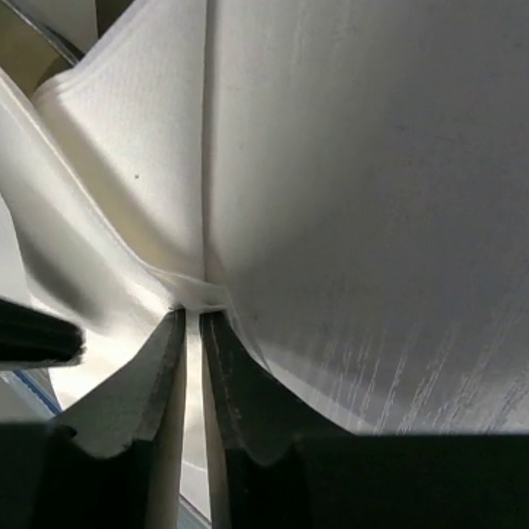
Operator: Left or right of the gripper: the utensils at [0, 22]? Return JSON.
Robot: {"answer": "left"}
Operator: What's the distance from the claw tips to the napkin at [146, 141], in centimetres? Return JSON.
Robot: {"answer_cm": 5.2}
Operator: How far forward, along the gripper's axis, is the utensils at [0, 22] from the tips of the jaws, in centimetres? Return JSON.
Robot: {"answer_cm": 3.1}
